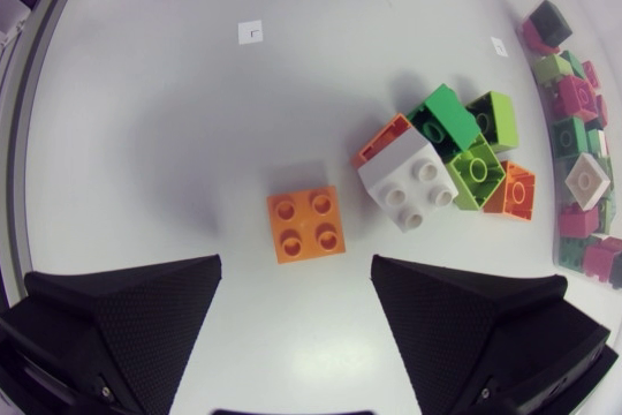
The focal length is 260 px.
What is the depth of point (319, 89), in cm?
13.9
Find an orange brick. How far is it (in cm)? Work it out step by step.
Position in the image: (304, 225)
Endpoints: (270, 230), (340, 219)
Span in the image = √((340 − 270)² + (230 − 219)²) = 71 px
Actual span ≈ 3.2 cm
Distance from the camera = focal length × actual span ÷ span in the image = 260 × 3.2 ÷ 71 = 11.7 cm
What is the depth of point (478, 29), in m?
0.145
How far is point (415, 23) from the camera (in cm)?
14.3
